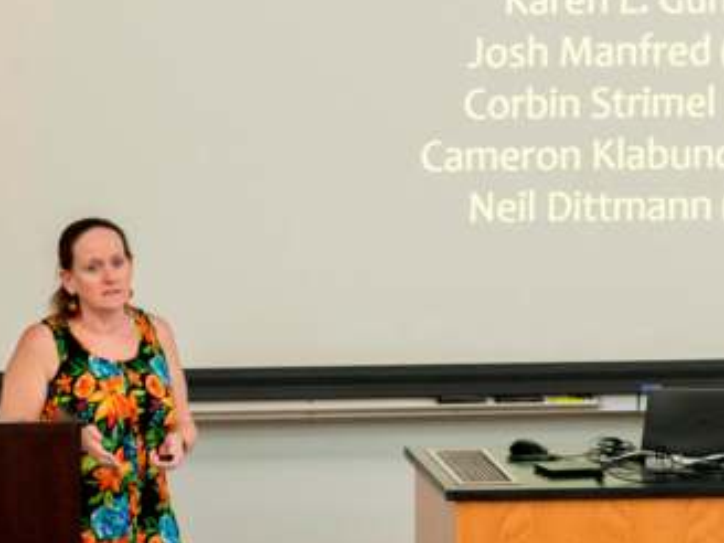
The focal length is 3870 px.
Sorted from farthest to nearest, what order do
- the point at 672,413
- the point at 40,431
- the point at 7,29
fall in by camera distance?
the point at 7,29 → the point at 672,413 → the point at 40,431

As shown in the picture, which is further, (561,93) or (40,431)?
(561,93)

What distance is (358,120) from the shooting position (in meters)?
11.2

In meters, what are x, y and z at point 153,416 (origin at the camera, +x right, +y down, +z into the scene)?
(-0.49, 0.34, 9.09)

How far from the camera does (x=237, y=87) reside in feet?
36.5

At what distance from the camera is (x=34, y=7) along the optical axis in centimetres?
1101

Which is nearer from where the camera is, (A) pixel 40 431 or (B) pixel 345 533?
(A) pixel 40 431

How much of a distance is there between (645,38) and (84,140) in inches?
64.9

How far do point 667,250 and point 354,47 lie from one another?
3.57ft

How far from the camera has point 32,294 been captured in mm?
11016

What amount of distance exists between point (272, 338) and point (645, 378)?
1.09 m

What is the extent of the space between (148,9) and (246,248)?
0.74m

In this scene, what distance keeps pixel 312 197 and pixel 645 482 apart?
247cm

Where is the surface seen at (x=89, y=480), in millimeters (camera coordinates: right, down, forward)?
(-634, 485, 8984)

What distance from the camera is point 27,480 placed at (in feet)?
25.4

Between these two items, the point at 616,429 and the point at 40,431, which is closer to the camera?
the point at 40,431

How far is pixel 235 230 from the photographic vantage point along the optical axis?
36.5ft

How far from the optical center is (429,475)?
9304mm

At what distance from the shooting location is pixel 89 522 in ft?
29.5

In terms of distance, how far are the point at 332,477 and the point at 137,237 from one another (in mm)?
936

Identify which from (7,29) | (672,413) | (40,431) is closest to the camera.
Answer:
(40,431)

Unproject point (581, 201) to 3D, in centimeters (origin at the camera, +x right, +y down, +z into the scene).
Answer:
(64, -20, 1125)

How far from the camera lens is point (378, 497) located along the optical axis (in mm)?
11392
